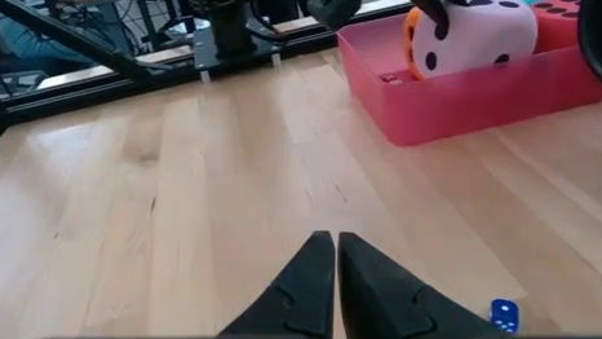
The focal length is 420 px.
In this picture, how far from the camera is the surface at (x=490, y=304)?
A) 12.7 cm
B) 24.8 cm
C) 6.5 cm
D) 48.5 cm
B)
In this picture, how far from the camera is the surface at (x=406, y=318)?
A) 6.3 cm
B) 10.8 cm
A)
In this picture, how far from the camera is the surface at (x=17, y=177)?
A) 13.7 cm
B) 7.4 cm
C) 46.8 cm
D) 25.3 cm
C)
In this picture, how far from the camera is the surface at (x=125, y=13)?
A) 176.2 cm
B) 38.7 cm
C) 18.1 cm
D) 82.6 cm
A)
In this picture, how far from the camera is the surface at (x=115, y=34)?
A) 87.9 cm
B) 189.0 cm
B)
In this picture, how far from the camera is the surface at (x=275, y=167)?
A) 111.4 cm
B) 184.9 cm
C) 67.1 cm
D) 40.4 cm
D)
